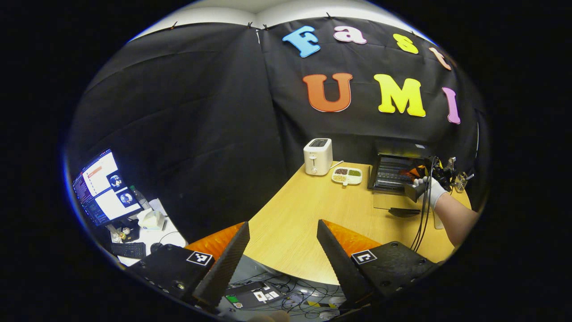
[request] ok so the point at (338, 140) and the point at (216, 78), which one is further away from the camera in this shot
[reply] Looks like the point at (338, 140).
[request] What's the distance to the point at (233, 218) from the camera position? I need it in cm.
[reply] 81.1 centimetres.
[request] Estimate how far the point at (233, 218) lies from the point at (338, 140) in the physical scene. I need it in cm.
[reply] It's about 86.8 centimetres.
[request] depth of the point at (375, 133)
I need it in cm.
[reply] Around 69.6 centimetres.
